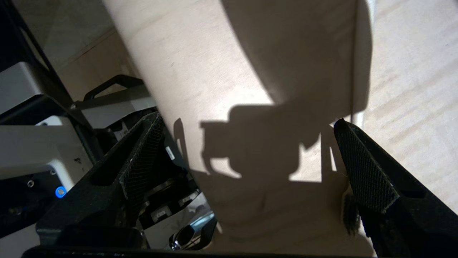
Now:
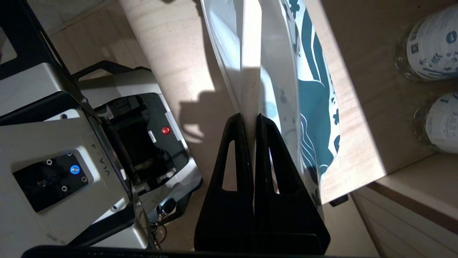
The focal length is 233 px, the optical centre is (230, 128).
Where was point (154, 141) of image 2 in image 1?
[173, 158]
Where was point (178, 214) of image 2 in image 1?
[203, 244]
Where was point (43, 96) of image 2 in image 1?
[23, 101]
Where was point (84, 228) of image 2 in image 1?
out of view
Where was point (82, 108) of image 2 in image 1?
[69, 115]
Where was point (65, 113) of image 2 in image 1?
[46, 120]
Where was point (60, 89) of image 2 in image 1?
[40, 92]
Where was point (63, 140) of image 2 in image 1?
[25, 151]
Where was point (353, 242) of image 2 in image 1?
out of view
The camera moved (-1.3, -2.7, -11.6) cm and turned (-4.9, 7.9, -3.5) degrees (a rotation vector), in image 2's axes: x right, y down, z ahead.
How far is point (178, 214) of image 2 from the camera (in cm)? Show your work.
In image 1: (203, 244)
Lens distortion: small
Corrected for the turn = (203, 244) rotated by (4.9, -7.9, 3.5) degrees = (165, 220)
Parallax in x = 165 − 178 = -13 px
Pixels from centre = 165 − 230 = -65 px
Depth = (focal length × move right − pixels from centre × move ahead) / parallax = (233 × (-1.3) − (-65) × (-11.6)) / (-13) = (-302.9 − 754) / (-13) = -1056.9 / (-13) = 81.3 cm
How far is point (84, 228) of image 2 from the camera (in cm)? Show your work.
In image 1: out of view, so can't triangulate
Estimated depth ≈ 28.7 cm
